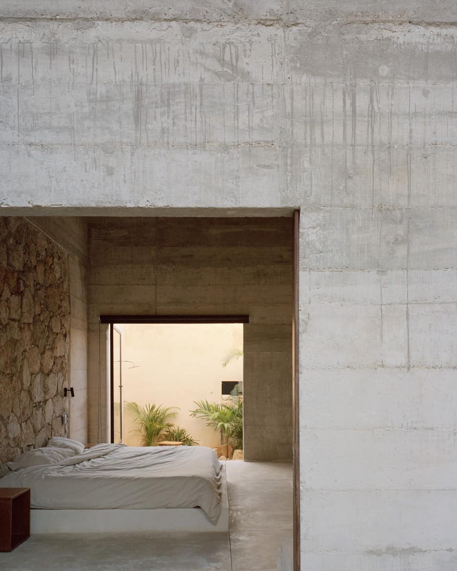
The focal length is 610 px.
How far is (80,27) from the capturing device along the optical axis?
8.94ft

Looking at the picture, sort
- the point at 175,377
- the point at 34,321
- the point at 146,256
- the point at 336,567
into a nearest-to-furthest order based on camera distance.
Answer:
the point at 336,567 < the point at 34,321 < the point at 146,256 < the point at 175,377

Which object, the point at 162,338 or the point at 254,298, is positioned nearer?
the point at 254,298

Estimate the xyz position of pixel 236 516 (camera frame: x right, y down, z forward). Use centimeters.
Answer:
(7, 197, 522)

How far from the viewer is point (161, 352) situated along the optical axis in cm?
1305

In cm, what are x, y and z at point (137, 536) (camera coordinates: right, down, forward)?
(-68, 188, 459)

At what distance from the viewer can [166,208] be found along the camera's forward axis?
270cm

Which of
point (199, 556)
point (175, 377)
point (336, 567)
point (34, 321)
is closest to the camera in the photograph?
point (336, 567)

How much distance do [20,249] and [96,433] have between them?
11.7 feet

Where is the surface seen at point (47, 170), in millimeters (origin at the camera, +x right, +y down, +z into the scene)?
(-786, -498, 2675)

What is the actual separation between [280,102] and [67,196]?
1.03 m

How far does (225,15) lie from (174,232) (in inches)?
238

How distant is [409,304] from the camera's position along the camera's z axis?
8.82ft

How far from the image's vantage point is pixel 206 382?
12834 millimetres

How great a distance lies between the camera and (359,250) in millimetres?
2696

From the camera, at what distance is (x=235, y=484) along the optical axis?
265 inches

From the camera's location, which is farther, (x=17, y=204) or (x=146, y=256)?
(x=146, y=256)

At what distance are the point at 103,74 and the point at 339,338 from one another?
5.08 ft

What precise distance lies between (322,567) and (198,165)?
1801 mm

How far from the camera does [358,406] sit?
2.65 meters

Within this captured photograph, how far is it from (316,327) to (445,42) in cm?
141

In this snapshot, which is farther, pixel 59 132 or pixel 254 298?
pixel 254 298

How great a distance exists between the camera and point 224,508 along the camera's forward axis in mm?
4902
